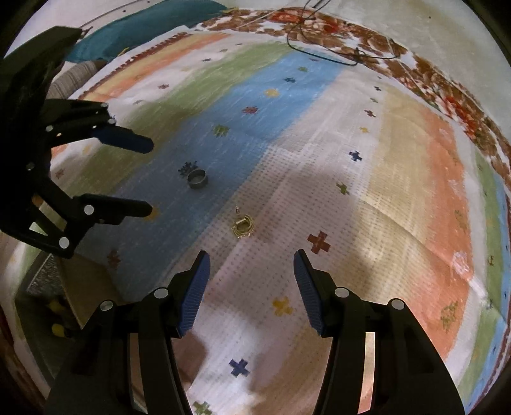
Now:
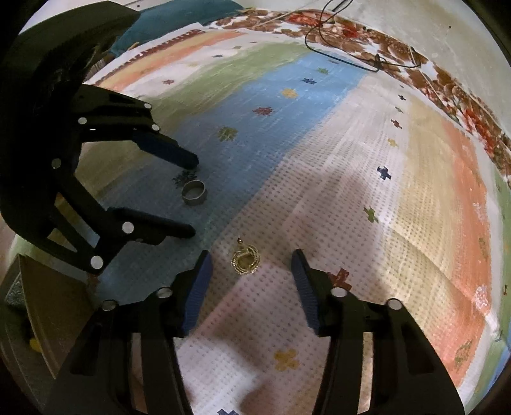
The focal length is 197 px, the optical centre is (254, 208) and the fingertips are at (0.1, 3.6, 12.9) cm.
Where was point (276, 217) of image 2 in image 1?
[265, 193]
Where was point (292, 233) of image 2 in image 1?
[279, 204]
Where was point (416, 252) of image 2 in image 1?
[386, 218]
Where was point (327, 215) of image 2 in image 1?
[306, 190]
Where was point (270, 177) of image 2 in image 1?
[258, 163]
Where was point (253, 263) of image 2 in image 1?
[249, 228]
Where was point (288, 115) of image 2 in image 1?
[272, 112]
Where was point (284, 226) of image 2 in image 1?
[272, 199]
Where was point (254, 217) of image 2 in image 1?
[247, 195]
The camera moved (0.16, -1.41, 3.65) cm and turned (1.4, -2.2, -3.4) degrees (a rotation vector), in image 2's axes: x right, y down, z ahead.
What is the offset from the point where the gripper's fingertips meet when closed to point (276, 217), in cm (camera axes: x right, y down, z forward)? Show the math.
Same point in image 1: (265, 193)
Lens distortion: small
Corrected for the turn = (265, 193) rotated by (-1.4, 2.2, 3.4) degrees = (273, 199)
Disparity in y = 199 - 217 = -18 px
Pixels from centre = 199 - 208 = -9 px
Depth = (focal length · move down - pixels from centre · move ahead) / disparity = (197 · (-1.41) - (-9) · 3.65) / (-18) = (-277.77 - (-32.85)) / (-18) = -244.92 / (-18) = 13.6 cm
Right of the camera = (x - centre x) · depth / focal length = (276 - 254) · 13.6 / 197 = 1.5 cm
Down from the camera = (y - centre y) · depth / focal length = (217 - 208) · 13.6 / 197 = 0.6 cm
Offset = (right, down, depth) - fingertips = (1.5, 0.6, 13.6) - (0.1, 3.6, 12.9) = (1.4, -3.0, 0.7) cm
Would closing now pinch that exact spot? no
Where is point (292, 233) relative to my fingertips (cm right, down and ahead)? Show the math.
Same point in image 1: (279, 204)
Lens distortion: small
Corrected for the turn = (279, 204) rotated by (-1.4, 2.2, 3.4) degrees = (287, 211)
Disparity in y = 211 - 233 = -22 px
Pixels from centre = 211 - 208 = 3 px
Depth = (focal length · move down - pixels from centre · move ahead) / disparity = (197 · (-1.41) - 3 · 3.65) / (-22) = (-277.77 - 10.95) / (-22) = -288.72 / (-22) = 13.1 cm
Right of the camera = (x - centre x) · depth / focal length = (292 - 254) · 13.1 / 197 = 2.5 cm
Down from the camera = (y - centre y) · depth / focal length = (233 - 208) · 13.1 / 197 = 1.7 cm
Offset = (right, down, depth) - fingertips = (2.5, 1.7, 13.1) - (0.1, 3.6, 12.9) = (2.4, -1.9, 0.2) cm
Would closing now pinch that exact spot? no
